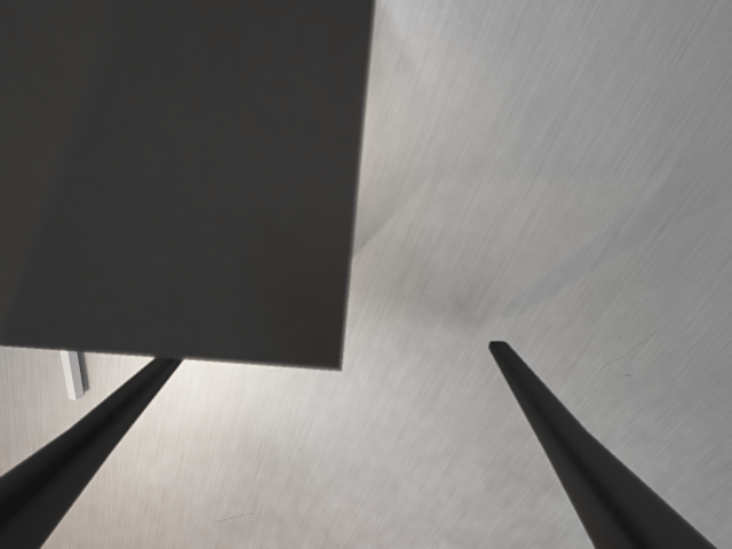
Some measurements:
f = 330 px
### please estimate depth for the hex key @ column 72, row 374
5.2 in

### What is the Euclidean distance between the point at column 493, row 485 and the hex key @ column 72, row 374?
7.8 in

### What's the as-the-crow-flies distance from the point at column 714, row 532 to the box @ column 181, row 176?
12.2 in

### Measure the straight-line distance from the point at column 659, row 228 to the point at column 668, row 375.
2.8 in

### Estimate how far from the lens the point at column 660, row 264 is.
4.8 in

